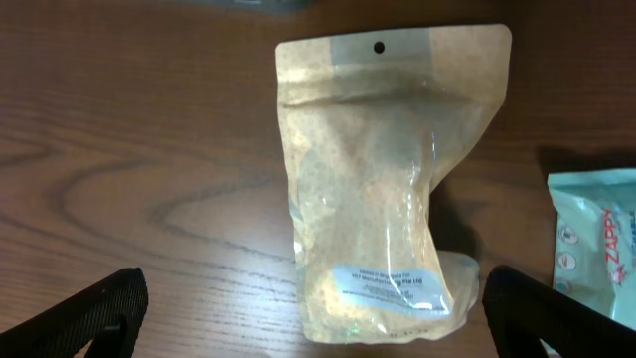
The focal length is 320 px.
[request] I want to know how far the surface at (295,150) is from the camera. Reply in plain English.
[reply] Somewhere near 0.227 m.
[request] I need the actual distance from the surface at (308,25) to the surface at (121,116), not the on-screen one. Reply in plain English.
[reply] Roughly 0.172 m.
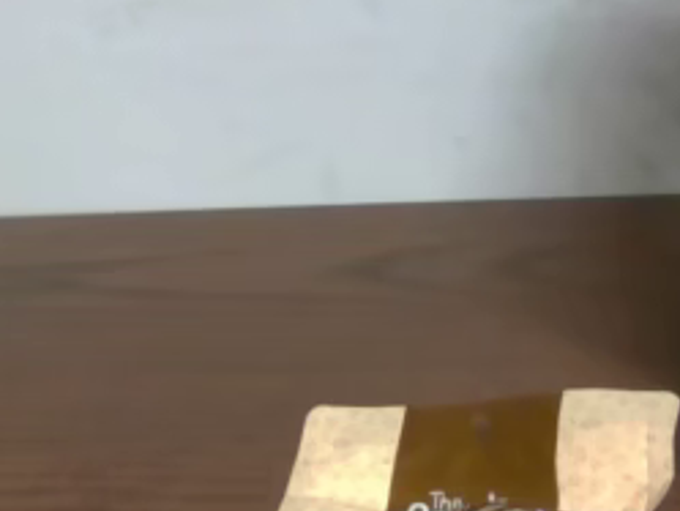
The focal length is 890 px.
[request] I want to know how far the surface at (39,135) is from the camera. Reply in plain English.
[reply] Somewhere near 0.633 m.
[request] I need the actual distance from the surface at (618,203) to the surface at (547,187), not the on-screen one. Reply in plain English.
[reply] Roughly 0.050 m.
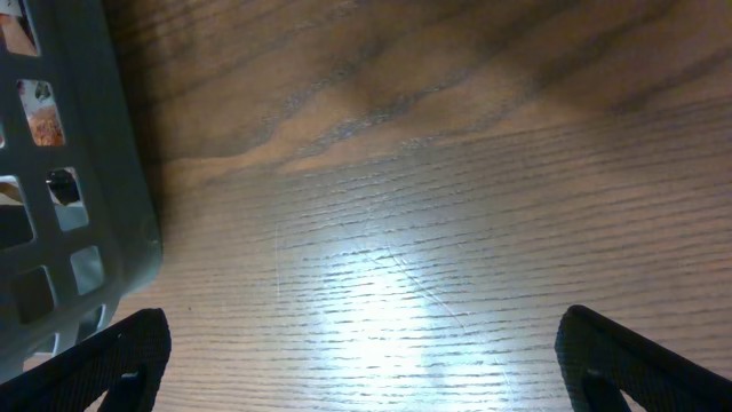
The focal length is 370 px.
[request] I want to know how far the surface at (197,385) is from the camera. Reply in plain English.
[reply] Somewhere near 0.234 m.
[request] I need the actual distance from the surface at (577,262) to the surface at (108,82), not the on-screen one. Reply in plain English.
[reply] Roughly 0.232 m.
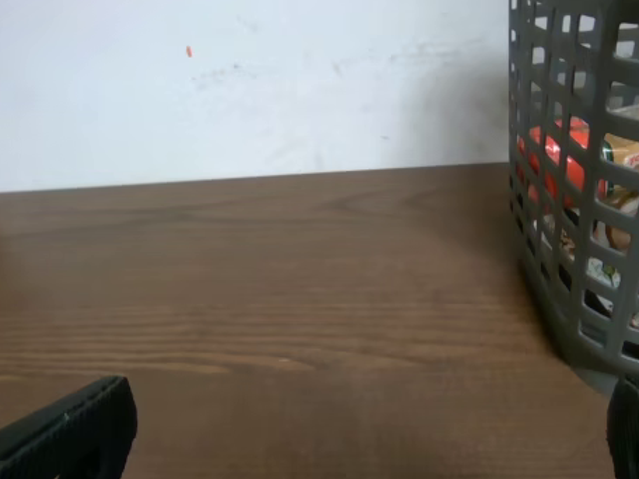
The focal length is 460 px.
[request] I want to know how far the surface at (252,300) is from the camera. Reply in plain English.
[reply] Somewhere near 0.404 m.
[request] I need the actual distance from the surface at (444,95) to the surface at (353,132), not the on-screen one. Reply in plain English.
[reply] Roughly 0.124 m.
